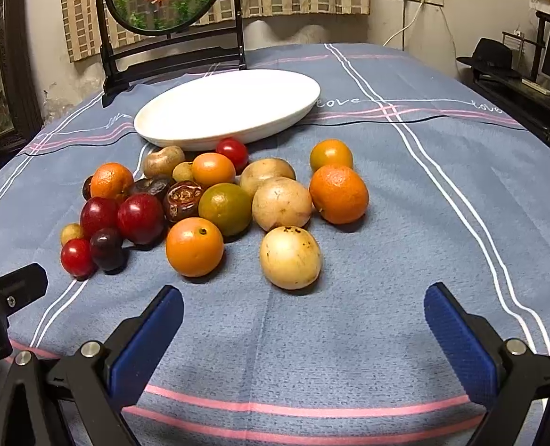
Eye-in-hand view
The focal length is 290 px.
Looking at this photo, what's the depth of the oval white ceramic plate at (229, 109)?
It's 15.4 inches away.
Find the distance between the dark framed screen at (172, 1) and the camera.
19.2 inches.
Work out how far the spot at pixel (232, 348) is from the camera's viewpoint.
It's 5.6 inches away.
i need the depth for the table at (474, 255)
6.5 inches.
Between the spot at pixel (192, 115) and the spot at pixel (89, 168), what's closest to the camera?
The closer one is the spot at pixel (89, 168).
Is the spot at pixel (284, 96) more distant from the camera than 10 inches?
Yes.
